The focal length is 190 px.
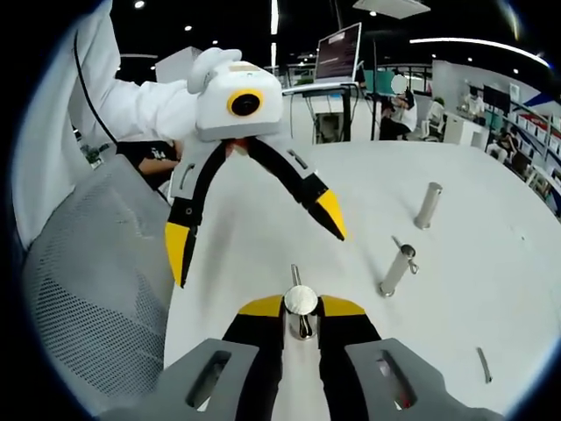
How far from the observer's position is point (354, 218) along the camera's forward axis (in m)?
0.242

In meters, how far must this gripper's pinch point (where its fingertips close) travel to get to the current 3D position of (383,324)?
0.085

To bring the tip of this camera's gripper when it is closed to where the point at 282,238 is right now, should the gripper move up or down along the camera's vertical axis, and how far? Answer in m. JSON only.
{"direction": "up", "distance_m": 0.033}

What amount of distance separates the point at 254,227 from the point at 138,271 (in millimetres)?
171

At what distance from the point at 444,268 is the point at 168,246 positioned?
27.7 cm

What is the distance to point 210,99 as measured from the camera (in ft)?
0.356

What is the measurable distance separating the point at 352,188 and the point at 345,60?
0.519 meters

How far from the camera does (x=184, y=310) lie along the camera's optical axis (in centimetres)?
15.3

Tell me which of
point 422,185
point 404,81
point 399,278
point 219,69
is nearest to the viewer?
point 219,69

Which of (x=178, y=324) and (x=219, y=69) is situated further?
(x=178, y=324)

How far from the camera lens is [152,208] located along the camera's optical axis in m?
0.210

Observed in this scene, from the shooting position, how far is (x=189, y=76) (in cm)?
10.5

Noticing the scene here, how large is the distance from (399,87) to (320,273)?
1910 mm

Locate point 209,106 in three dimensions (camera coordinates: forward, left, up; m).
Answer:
(0.113, 0.062, 0.081)

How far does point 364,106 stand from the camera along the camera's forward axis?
1.635 meters

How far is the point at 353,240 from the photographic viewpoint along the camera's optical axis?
0.212 meters

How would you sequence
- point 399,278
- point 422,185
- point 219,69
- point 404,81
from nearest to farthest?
point 219,69 < point 399,278 < point 422,185 < point 404,81

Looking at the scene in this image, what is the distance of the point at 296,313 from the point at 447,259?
20.2 centimetres

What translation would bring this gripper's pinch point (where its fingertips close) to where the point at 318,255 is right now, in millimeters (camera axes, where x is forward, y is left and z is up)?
(76, -26, 16)

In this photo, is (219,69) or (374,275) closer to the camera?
(219,69)

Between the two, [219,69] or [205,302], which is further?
[205,302]

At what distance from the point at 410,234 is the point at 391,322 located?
0.124m

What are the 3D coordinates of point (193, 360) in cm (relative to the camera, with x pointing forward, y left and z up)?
(4.4, 3.6, -5.3)

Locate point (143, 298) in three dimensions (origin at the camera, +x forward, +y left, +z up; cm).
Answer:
(15.5, 18.2, -10.3)

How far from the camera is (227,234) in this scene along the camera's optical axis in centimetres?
24.2

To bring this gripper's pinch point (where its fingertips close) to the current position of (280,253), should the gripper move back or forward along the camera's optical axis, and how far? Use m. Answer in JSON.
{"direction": "forward", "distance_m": 0.084}

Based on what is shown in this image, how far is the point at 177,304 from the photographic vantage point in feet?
0.519
